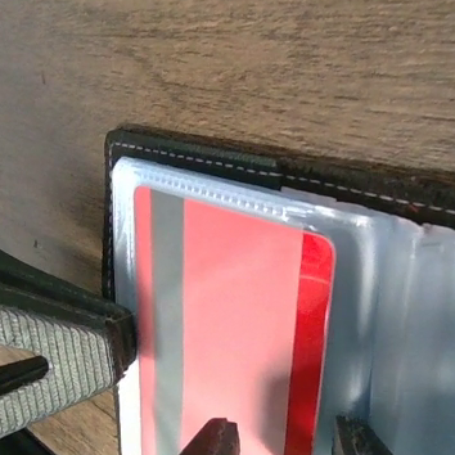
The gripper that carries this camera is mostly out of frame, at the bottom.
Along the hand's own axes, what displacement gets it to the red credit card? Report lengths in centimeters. 1.0 cm to the left / 2.8 cm up / 1.4 cm forward
